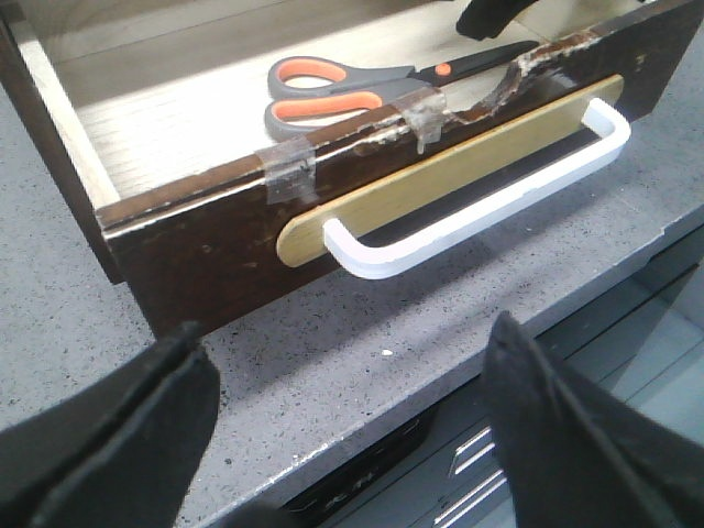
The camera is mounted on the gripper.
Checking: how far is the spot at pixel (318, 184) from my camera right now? Roughly 205 mm.
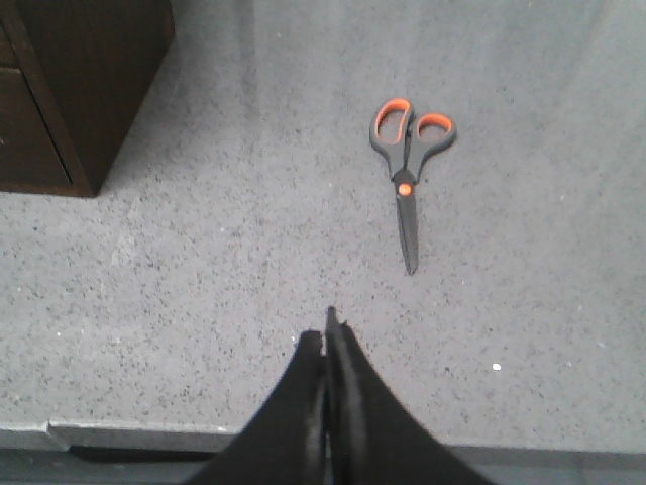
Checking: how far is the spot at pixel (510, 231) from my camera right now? Roughly 393 mm.
